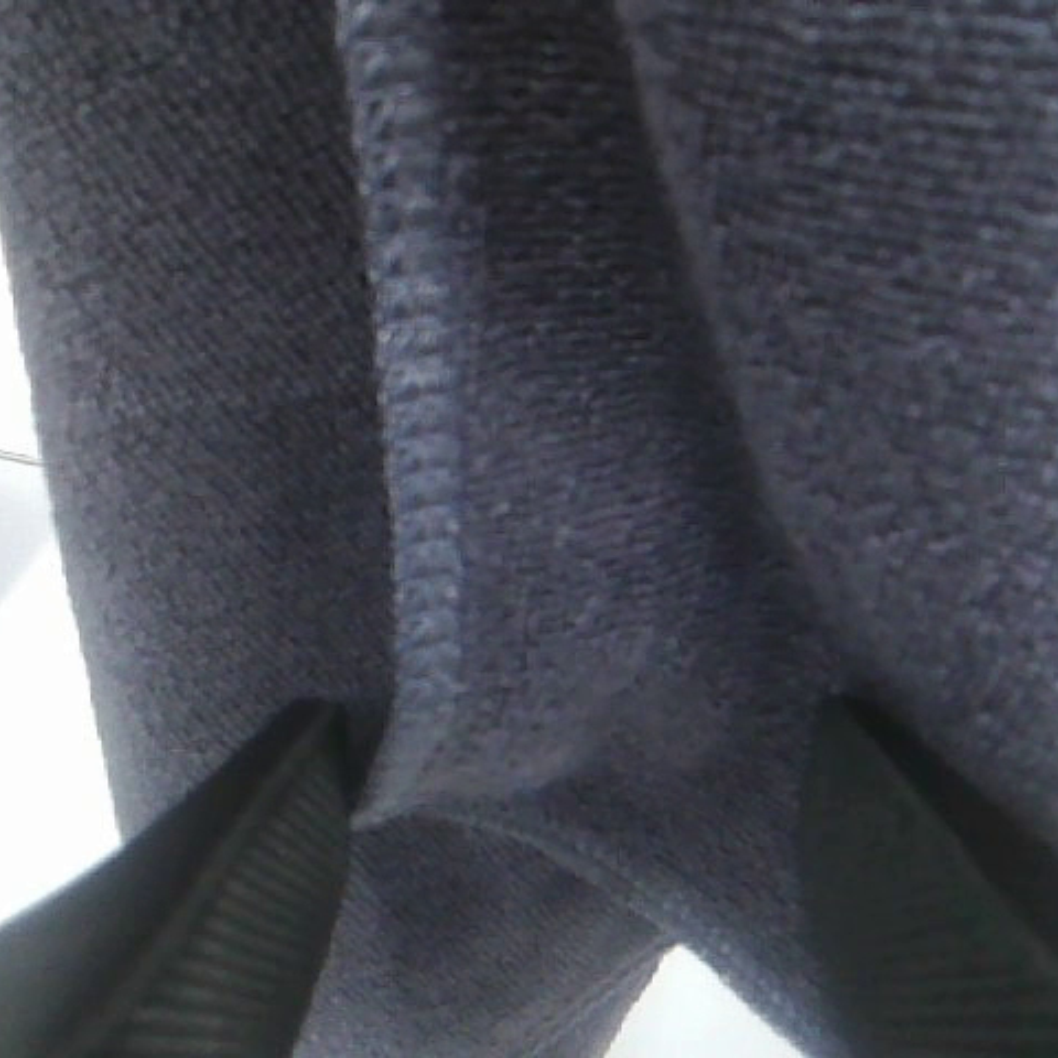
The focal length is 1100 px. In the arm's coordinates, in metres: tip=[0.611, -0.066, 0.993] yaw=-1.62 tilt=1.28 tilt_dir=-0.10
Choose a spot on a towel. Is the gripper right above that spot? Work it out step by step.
Towel: at (576, 444)
Spot straight below the gripper: (574, 788)
Gap right in the picture ≈ -0.007 m
Gap up in the picture ≈ 0.014 m
Picture right, in the arm's axes = (cos(yaw), sin(yaw)) = (cos(-1.62), sin(-1.62)) = (-0.049, -0.999)
Picture up, in the arm's axes = (-sin(yaw), cos(yaw)) = (0.999, -0.049)
Move = gap right × picture right + gap up × picture up = -0.007 × (-0.049, -0.999) + 0.014 × (0.999, -0.049) = (0.014, 0.006) m
Target = tip + move = (0.611, -0.066) + (0.014, 0.006) = (0.625, -0.060) m
Length of the move = √(0.014² + 0.006²) = 0.015 m
Lined up (within 0.02 m)? 0.015 < 0.02, so yes
